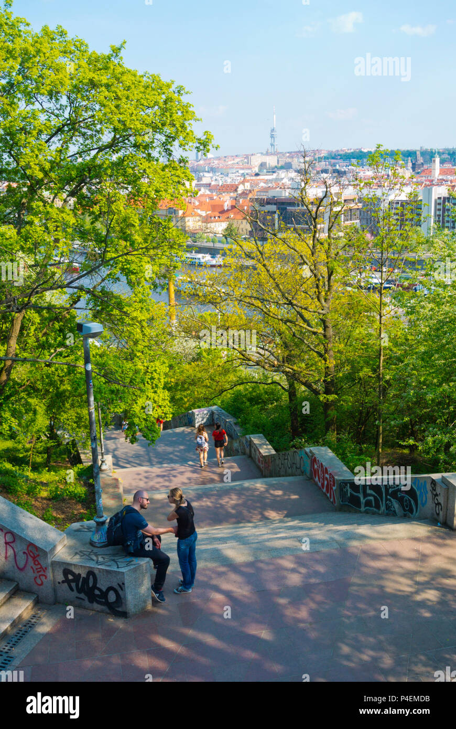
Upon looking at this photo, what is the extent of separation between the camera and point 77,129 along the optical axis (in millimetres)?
12305

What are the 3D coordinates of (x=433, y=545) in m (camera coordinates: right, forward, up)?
(2.95, 8.17, -2.59)

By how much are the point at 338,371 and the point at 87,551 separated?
34.8 feet

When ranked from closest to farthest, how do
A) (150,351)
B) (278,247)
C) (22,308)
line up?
(22,308) → (150,351) → (278,247)

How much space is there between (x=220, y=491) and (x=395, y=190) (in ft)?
27.3

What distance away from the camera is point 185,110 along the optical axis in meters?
13.2

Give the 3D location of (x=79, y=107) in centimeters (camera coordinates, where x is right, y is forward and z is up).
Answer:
(-316, 1216, 548)

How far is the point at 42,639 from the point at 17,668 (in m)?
0.51

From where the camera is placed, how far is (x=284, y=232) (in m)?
18.8

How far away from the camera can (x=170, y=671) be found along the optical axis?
5773mm

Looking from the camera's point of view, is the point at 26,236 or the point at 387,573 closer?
the point at 387,573

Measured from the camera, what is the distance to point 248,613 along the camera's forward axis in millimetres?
6656

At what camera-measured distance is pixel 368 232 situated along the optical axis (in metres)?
14.5

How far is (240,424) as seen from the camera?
19.6 meters

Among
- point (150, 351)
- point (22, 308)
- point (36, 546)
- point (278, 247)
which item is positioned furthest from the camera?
point (278, 247)

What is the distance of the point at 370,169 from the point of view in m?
13.9

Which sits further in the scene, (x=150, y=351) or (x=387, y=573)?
(x=150, y=351)

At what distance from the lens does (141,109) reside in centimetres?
1249

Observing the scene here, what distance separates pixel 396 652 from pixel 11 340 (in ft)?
32.3

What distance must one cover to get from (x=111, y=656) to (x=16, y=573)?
1.78m

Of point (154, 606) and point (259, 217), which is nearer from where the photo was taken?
point (154, 606)

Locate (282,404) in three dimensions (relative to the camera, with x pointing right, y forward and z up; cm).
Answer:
(194, 2039, -142)
